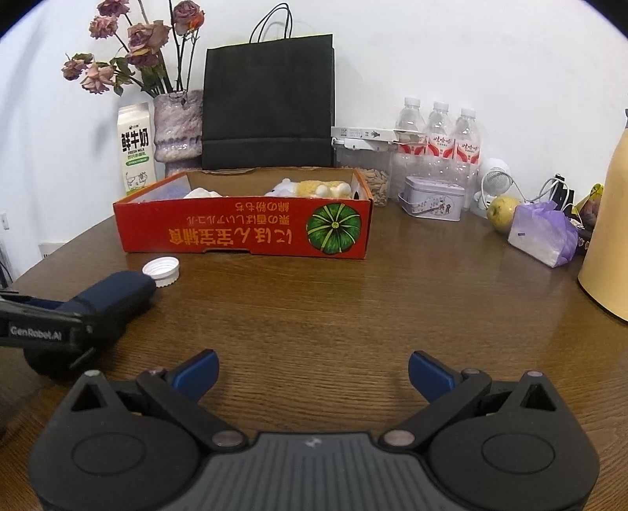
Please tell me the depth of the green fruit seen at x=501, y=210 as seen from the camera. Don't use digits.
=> forty-two centimetres
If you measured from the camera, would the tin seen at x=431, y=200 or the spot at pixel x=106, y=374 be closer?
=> the spot at pixel x=106, y=374
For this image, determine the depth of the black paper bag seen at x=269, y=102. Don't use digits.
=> forty-five centimetres
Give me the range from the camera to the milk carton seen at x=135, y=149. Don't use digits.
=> forty-six centimetres
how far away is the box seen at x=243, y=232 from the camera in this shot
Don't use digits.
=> thirty-two centimetres
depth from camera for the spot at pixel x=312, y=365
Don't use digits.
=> nineteen centimetres
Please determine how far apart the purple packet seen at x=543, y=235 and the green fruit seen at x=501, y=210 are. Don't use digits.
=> ten centimetres
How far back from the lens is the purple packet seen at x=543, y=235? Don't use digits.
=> thirty-four centimetres
